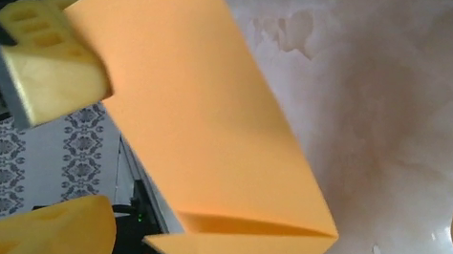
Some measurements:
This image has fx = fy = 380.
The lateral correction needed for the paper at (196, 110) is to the left.
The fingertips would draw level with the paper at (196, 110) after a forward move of 3.8 cm.
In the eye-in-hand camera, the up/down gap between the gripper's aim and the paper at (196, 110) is 0.8 cm up.
